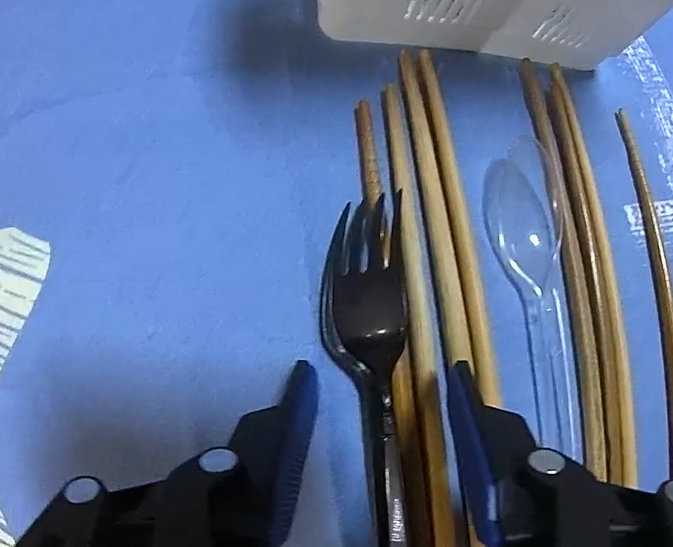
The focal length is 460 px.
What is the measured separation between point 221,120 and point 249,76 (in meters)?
0.020

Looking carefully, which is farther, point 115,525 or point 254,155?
point 254,155

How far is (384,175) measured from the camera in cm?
15.0

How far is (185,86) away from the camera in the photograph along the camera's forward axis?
0.148m

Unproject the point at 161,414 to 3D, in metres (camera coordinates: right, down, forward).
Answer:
(-0.053, 0.042, 0.126)

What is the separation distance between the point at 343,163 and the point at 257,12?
0.247 feet

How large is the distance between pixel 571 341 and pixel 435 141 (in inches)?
3.46

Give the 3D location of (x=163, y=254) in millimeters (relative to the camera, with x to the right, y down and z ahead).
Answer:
(-54, -6, 135)

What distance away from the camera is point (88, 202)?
0.443 feet

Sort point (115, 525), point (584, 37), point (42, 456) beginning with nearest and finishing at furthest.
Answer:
1. point (115, 525)
2. point (42, 456)
3. point (584, 37)

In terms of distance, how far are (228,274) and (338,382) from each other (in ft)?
0.151

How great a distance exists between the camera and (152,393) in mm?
127

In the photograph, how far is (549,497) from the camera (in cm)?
6.7

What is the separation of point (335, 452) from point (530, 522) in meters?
0.074

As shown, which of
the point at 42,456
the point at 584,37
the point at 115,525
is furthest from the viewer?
the point at 584,37

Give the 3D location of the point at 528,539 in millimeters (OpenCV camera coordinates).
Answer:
(31, 45, 63)

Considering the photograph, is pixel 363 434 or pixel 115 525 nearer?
pixel 115 525

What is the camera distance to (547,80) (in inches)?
6.72

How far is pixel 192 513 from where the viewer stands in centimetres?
6.6

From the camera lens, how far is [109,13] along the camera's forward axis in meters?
0.151

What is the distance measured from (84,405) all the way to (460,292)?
0.408ft

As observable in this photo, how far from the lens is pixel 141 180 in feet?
0.456
